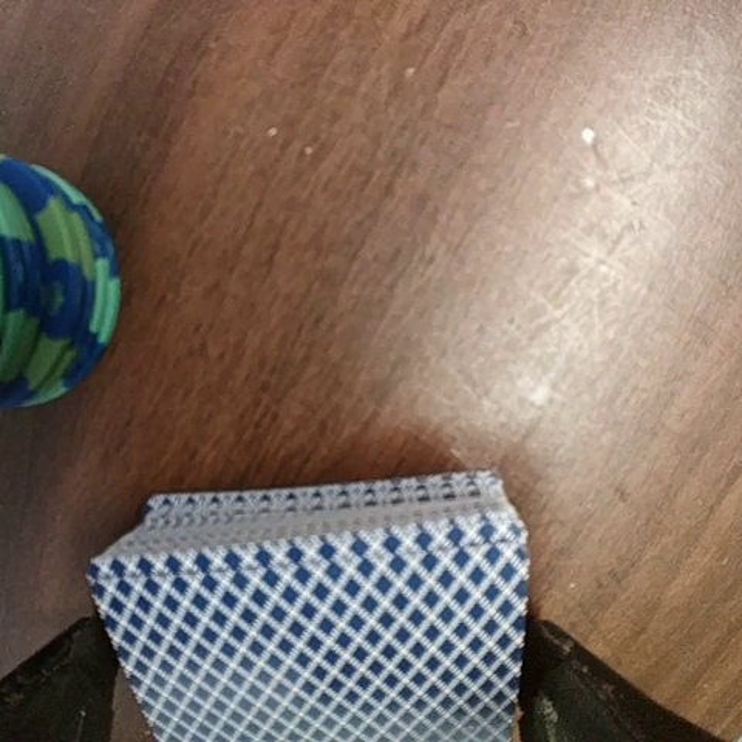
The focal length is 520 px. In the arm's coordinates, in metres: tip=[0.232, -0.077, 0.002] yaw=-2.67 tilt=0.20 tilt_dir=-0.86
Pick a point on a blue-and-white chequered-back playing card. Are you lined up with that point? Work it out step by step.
Blue-and-white chequered-back playing card: at (339, 611)
Spot straight below the gripper: (316, 656)
Offset right in the picture ≈ 0.003 m
Offset up in the picture ≈ 0.026 m
Picture right, in the arm's axes = (cos(yaw), sin(yaw)) = (cos(-2.67), sin(-2.67)) = (-0.891, -0.454)
Picture up, in the arm's axes = (-sin(yaw), cos(yaw)) = (0.454, -0.891)
Move = offset right × picture right + offset up × picture up = 0.003 × (-0.891, -0.454) + 0.026 × (0.454, -0.891) = (0.009, -0.025) m
New position = tip + move = (0.232, -0.077) + (0.009, -0.025) = (0.241, -0.102) m
Distance to move = √(0.009² + (-0.025)²) = 0.027 m
Lined up (within 0.02 m)? 0.027 ≥ 0.02, so no
